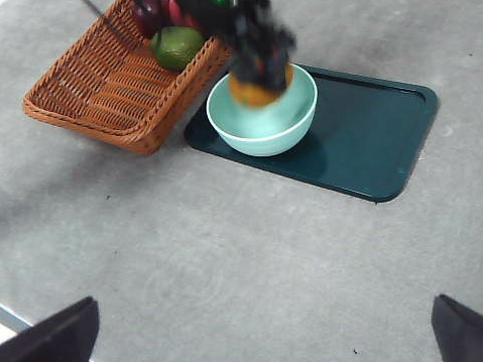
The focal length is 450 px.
The forward offset of the mint-teal bowl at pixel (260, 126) from the gripper's fingertips along the gripper's axis is 40.9 cm.
Compared with the fingertips, the mint-teal bowl sits off to the side by 0.5 cm left.
